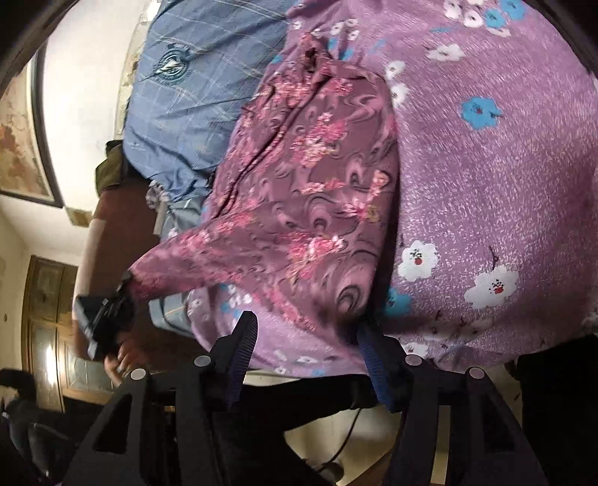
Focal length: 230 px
<question>How far back from pixel (x=416, y=153) is pixel (x=222, y=141) along the optical axis? No need to be exact. Write numbers in words.</question>
<answer>forty-four centimetres</answer>
<question>How far back from pixel (x=454, y=267) is pixel (x=397, y=332) along the optical axis? No need to be exact. Write numbers in words.</question>
<answer>three centimetres</answer>
<question>How far back from the sheet at (x=486, y=187) is pixel (x=395, y=186) along the optical axis? No need to be exact. Write numbers in words.</question>
<answer>four centimetres</answer>
<question>Find the distance between pixel (x=233, y=67) and the camera. No need to be exact. Write numbers in words.</question>
<answer>thirty-seven centimetres</answer>
<question>Depth reading at pixel (x=264, y=85)? No need to be exact. Write numbers in words.</question>
<answer>forty centimetres</answer>
